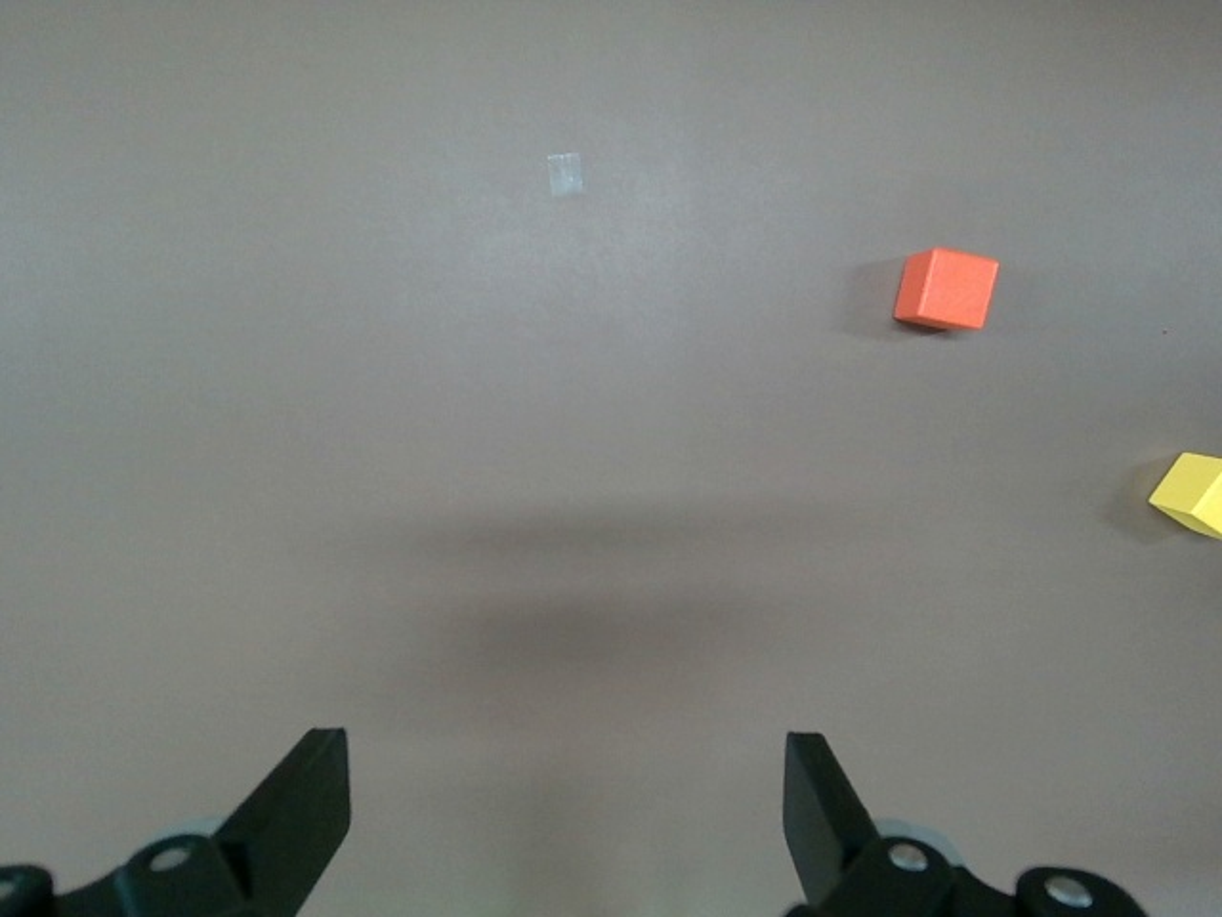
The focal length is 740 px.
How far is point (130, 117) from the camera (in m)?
0.54
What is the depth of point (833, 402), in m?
0.58
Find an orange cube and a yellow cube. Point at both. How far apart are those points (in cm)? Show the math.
Orange cube: pixel (944, 289), depth ≈ 53.1 cm
Yellow cube: pixel (1192, 493), depth ≈ 57.7 cm
Difference across the image ≈ 26.3 cm
Depth difference = 57.7 − 53.1 = 4.6 cm
Distance = √(difference across the image² + depth difference²) = √(26.3² + 4.6²) = 26.7 cm
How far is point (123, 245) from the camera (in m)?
0.55
